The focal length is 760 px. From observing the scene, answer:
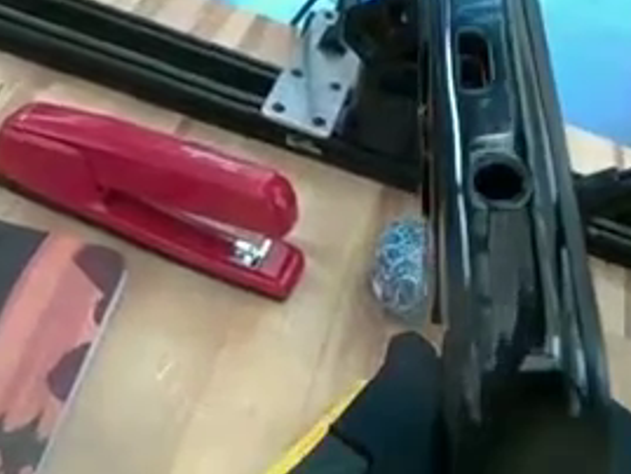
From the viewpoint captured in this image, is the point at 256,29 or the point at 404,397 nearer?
the point at 404,397

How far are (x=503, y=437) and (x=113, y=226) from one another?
0.420 m

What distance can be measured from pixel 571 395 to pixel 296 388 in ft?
1.195

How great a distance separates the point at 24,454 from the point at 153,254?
0.494 feet

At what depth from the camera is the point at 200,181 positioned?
438mm

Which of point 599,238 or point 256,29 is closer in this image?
point 599,238

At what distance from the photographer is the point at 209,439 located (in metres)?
0.384

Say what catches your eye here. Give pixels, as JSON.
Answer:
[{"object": "black smartphone", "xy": [498, 263]}]

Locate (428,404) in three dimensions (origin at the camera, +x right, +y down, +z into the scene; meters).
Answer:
(0.012, 0.018, 0.081)

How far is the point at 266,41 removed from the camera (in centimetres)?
69.7

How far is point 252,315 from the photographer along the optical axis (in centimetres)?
45.4

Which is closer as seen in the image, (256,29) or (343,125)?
(343,125)

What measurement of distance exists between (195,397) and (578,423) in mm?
354

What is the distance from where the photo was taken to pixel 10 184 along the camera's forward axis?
47.4 cm

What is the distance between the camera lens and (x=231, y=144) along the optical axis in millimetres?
572

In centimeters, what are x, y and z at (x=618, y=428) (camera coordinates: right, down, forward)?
(3.0, 1.9, 7.1)

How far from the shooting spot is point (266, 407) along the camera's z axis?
406mm

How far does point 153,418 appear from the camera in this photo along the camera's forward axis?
0.386 metres
